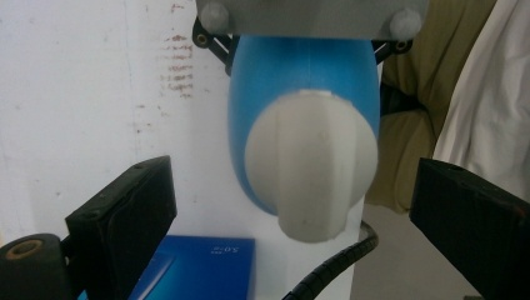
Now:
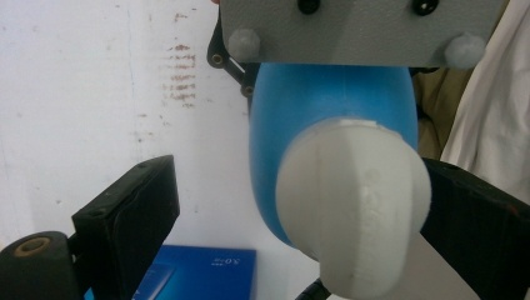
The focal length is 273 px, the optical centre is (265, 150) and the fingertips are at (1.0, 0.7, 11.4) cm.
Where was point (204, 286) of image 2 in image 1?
[203, 273]
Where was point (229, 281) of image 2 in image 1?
[227, 270]
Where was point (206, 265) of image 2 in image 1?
[206, 254]
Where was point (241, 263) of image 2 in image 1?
[240, 251]
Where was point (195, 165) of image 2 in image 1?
[194, 155]
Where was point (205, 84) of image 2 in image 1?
[202, 74]
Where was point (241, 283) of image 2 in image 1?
[240, 270]
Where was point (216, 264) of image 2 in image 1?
[216, 252]
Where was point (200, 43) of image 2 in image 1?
[190, 27]
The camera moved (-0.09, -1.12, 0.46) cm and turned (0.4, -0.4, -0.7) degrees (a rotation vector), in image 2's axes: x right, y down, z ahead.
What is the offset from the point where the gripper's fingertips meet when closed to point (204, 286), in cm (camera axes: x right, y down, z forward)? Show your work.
Same point in image 1: (203, 273)
Lens distortion: small
With the camera's turn undone = (203, 273) rotated by (-0.4, 0.4, 0.7) degrees = (203, 274)
Disparity in y = 274 - 286 = -12 px
Pixels from centre = 274 - 150 = 124 px
Depth = (focal length × move down - pixels from centre × move ahead) / disparity = (273 × (-1.12) - 124 × 0.46) / (-12) = (-305.76 - 57.04) / (-12) = -362.8 / (-12) = 30.2 cm
Right of the camera ≈ -6.8 cm
Down from the camera ≈ 15.2 cm
From the fingertips = (right, down, depth) - fingertips = (-6.8, 15.2, 30.2) - (1.0, 0.7, 11.4) = (-7.8, 14.5, 18.8) cm
Between the fingers? no
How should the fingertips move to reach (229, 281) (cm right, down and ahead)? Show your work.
Same point in image 1: (227, 270)
Lens distortion: small
With the camera's turn undone = (227, 270) rotated by (-0.4, 0.4, 0.7) degrees = (227, 272)
Disparity in y = 272 - 281 = -9 px, too small to triangulate
Depth by eye ≈ 30.7 cm
Right of the camera ≈ -4.1 cm
Down from the camera ≈ 14.9 cm
From the fingertips = (right, down, depth) - fingertips = (-4.1, 14.9, 30.7) - (1.0, 0.7, 11.4) = (-5.1, 14.2, 19.3) cm
Between the fingers? no
